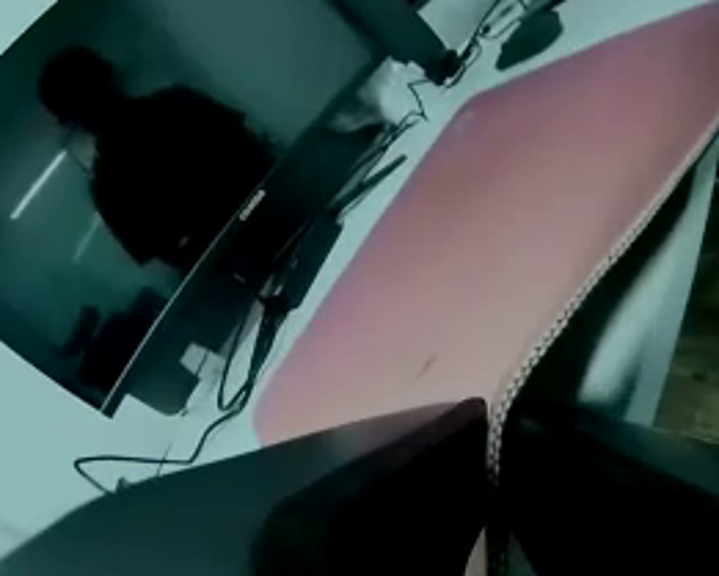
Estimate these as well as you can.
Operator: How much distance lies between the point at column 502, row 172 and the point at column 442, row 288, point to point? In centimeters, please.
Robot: 10.1 cm
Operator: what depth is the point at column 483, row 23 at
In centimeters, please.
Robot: 67.9 cm
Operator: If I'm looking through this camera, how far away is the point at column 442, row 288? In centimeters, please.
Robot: 25.2 cm
